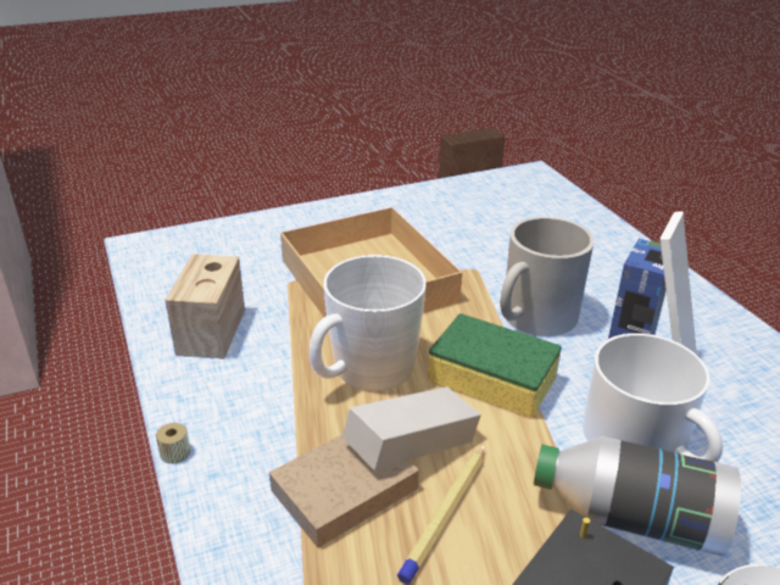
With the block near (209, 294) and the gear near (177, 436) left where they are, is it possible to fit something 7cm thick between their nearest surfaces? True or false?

True

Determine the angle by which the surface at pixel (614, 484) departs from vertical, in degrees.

44

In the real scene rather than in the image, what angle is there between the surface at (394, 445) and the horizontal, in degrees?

90

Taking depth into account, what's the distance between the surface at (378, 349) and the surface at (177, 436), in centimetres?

17

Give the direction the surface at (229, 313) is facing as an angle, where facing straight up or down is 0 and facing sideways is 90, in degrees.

90

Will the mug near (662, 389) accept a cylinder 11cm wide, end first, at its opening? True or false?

False

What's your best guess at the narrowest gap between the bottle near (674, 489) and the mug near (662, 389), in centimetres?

1

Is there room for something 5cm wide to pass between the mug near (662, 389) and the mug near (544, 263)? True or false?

True

